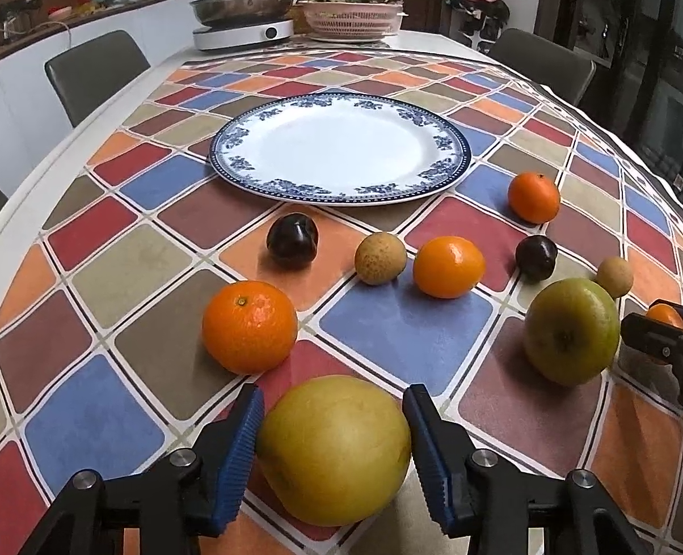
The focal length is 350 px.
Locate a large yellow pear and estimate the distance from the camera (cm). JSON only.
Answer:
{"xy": [334, 449], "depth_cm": 8.4}

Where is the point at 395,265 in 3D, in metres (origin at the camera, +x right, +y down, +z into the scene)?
(0.026, -0.006, 0.169)

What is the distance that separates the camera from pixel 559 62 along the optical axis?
587 mm

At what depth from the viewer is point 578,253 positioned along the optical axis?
208 millimetres

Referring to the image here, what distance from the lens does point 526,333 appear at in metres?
0.141

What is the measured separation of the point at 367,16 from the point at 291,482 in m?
0.829

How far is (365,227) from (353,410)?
13.8 cm

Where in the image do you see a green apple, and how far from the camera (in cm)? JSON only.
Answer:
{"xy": [573, 330], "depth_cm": 11.9}

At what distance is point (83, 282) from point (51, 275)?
0.039 metres

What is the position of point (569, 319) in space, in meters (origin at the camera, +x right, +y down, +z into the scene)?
(0.094, 0.015, 0.121)

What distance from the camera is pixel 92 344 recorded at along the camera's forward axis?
0.149 meters

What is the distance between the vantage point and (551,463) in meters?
0.115

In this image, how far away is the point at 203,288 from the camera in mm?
176

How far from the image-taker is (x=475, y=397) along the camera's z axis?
139 mm

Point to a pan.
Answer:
(240, 8)

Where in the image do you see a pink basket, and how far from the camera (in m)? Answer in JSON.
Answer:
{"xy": [354, 21], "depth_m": 0.620}

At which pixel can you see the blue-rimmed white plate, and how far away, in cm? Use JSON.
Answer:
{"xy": [337, 198], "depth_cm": 21.1}

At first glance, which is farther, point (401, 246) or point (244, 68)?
point (244, 68)

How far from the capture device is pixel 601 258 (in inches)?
8.14

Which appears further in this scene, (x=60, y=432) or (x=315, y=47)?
(x=315, y=47)

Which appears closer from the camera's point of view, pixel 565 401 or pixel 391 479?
pixel 391 479

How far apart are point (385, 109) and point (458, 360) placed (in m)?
0.280
